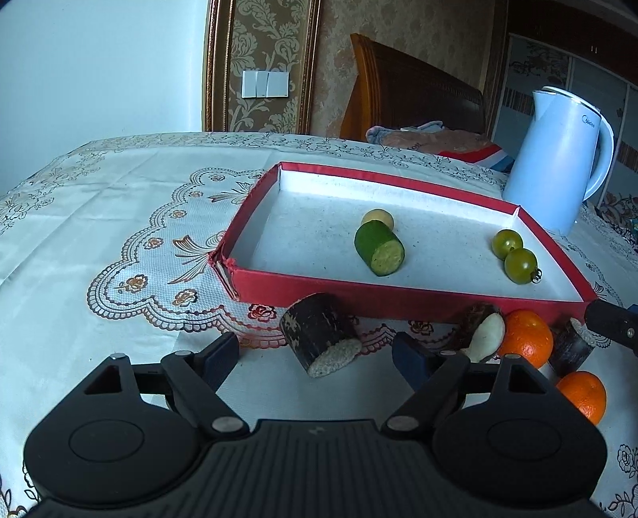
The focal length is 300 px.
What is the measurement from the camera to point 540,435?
1.77 inches

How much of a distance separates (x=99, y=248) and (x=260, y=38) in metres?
0.84

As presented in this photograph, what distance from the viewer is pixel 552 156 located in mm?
332

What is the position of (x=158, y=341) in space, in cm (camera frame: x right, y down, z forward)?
(-9.3, 4.5, 15.5)

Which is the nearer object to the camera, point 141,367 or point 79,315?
point 141,367

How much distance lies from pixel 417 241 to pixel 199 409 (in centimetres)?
25.3

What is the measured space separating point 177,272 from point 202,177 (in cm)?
19.6

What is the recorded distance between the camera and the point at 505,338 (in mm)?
161

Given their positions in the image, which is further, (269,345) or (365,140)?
(365,140)

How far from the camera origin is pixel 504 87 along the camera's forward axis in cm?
255.1

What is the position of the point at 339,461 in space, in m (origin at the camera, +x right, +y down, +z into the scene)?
(0.005, 0.038, 0.049)

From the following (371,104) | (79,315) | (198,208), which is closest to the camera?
(79,315)

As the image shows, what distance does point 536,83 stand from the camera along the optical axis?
88.16 inches

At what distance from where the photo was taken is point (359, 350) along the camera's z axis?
15.5 centimetres

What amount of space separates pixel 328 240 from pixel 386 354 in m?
0.12

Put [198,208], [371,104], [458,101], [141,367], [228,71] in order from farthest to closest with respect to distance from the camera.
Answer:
[458,101] → [371,104] → [228,71] → [198,208] → [141,367]

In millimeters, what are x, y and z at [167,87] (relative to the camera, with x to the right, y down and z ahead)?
(-417, -502, 659)

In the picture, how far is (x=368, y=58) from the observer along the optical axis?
0.99m

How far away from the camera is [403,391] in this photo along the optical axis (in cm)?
14.9

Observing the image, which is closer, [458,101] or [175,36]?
[175,36]

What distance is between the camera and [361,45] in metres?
0.96

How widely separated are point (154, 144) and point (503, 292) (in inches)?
23.23

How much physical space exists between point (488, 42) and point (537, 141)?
2.62 meters
